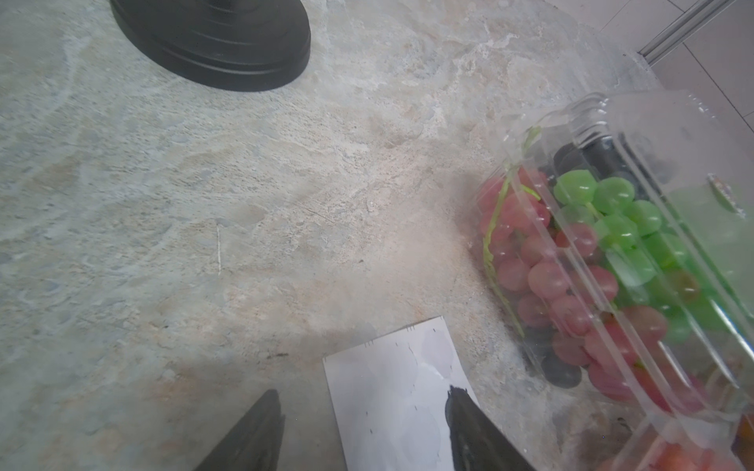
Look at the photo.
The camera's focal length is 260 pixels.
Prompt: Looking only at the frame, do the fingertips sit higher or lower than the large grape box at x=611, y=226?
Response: lower

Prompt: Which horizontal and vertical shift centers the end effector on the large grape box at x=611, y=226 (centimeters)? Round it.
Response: 13 cm to the right, 4 cm up

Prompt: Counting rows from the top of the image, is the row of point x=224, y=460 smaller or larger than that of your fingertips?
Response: larger

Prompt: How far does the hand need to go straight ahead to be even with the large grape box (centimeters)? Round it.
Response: 6 cm

